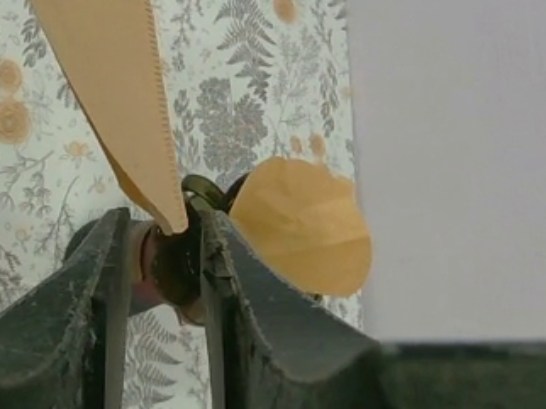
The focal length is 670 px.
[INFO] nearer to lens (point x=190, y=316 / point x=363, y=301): point x=190, y=316
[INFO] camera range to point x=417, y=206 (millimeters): 816
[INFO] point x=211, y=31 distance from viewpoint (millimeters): 725
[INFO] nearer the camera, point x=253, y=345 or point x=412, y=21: point x=253, y=345
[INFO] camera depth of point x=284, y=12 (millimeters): 822
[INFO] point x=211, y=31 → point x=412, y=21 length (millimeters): 270
